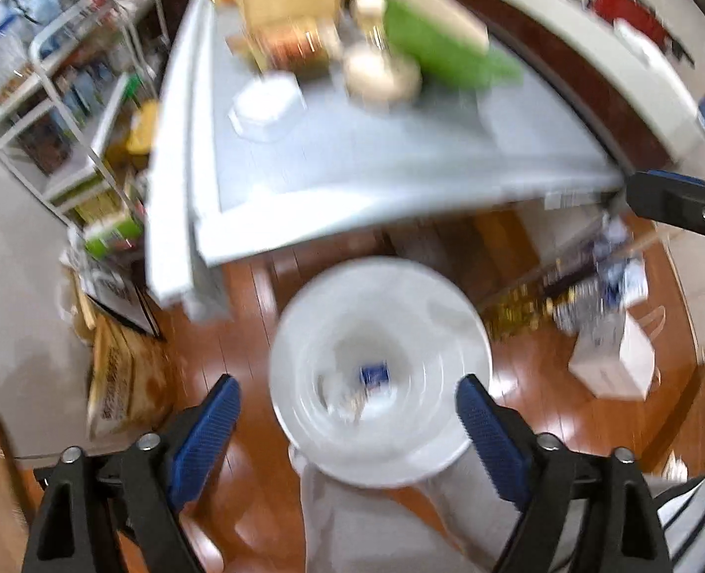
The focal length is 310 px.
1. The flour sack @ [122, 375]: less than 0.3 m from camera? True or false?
false
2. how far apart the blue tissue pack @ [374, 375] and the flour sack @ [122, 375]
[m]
0.544
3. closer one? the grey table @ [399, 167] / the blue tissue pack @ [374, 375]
grey table
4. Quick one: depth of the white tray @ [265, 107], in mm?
156
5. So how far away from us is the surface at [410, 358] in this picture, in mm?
535
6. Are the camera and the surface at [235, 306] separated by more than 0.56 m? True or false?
true
